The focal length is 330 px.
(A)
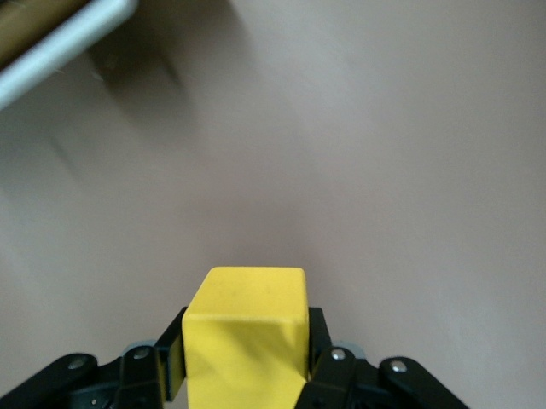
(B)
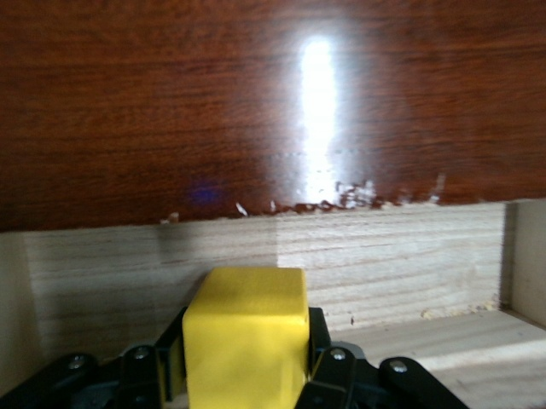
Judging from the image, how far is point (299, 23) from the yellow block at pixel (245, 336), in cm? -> 11.1
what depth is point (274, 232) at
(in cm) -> 20.0
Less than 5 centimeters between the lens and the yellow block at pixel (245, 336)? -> No.
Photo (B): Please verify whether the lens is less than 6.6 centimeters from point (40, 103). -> No.
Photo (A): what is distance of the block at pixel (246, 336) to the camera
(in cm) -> 12.6
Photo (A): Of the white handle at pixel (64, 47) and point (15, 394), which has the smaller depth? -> point (15, 394)
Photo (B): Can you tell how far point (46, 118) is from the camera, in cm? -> 9.5
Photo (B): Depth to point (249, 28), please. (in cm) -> 9.9
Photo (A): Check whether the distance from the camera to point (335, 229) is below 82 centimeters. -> Yes.
